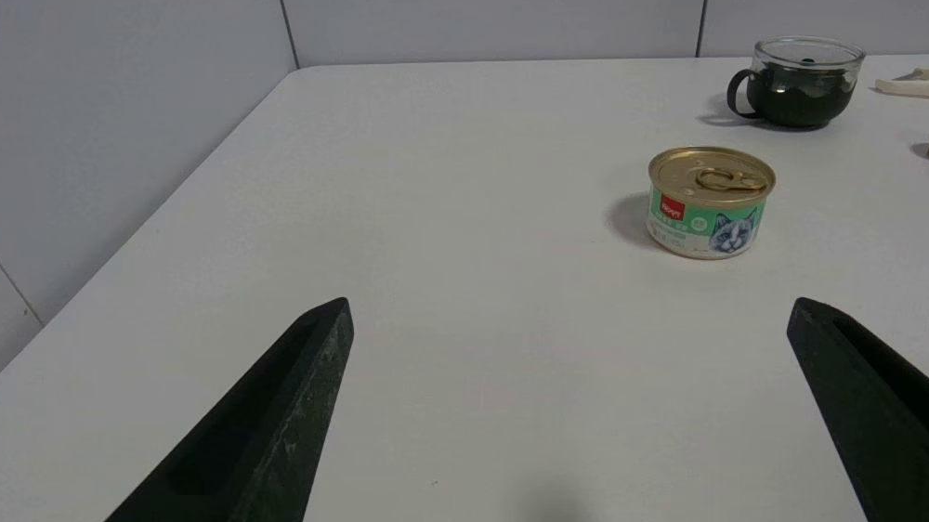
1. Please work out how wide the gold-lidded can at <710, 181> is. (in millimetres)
About 59 mm across.
